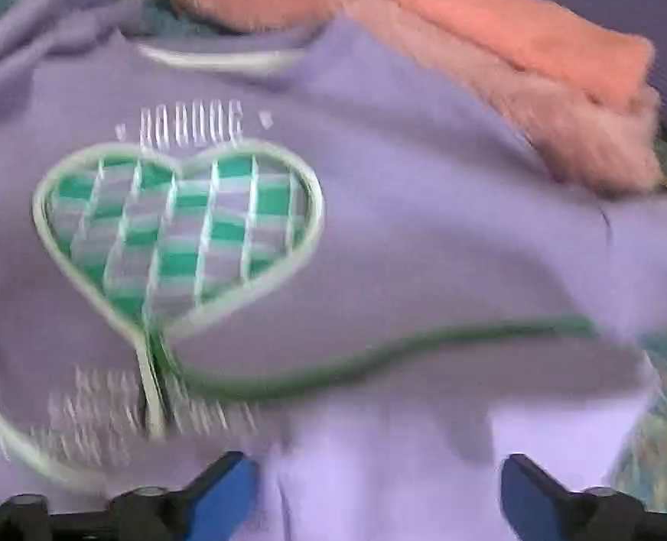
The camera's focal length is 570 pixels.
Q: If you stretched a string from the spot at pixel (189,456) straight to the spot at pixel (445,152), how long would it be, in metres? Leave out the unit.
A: 0.187
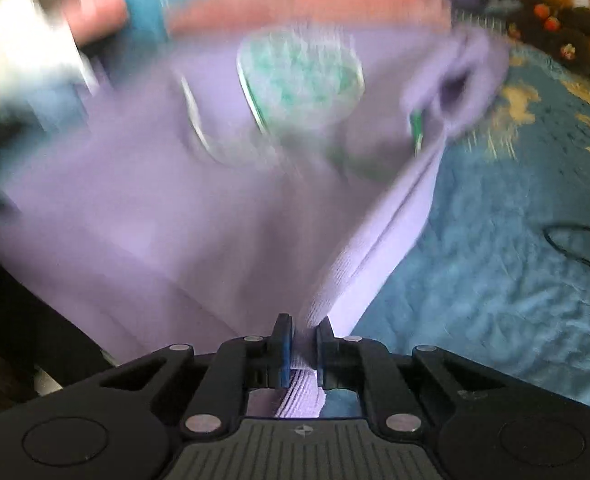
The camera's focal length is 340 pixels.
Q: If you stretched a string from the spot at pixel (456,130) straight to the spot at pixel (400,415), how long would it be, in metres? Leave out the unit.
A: 0.277
